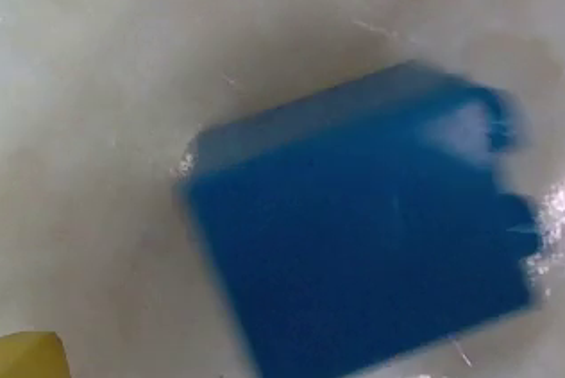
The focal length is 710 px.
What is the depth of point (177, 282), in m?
0.119
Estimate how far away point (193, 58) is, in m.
0.116
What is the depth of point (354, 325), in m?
0.097
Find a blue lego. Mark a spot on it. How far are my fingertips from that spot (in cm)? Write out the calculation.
Where the fingertips would meet: at (335, 372), depth ≈ 9.4 cm
Blue lego: at (360, 224), depth ≈ 9.5 cm
Forward = object depth - fingertip depth = 9.5 - 9.4 = 0.1 cm
Right of the fingertips ≈ 0.3 cm
Down from the fingertips ≈ -2.0 cm
Distance = √(forward² + right² + down²) = √(0.1² + 0.3² + (-2.0)²) = 2.0 cm
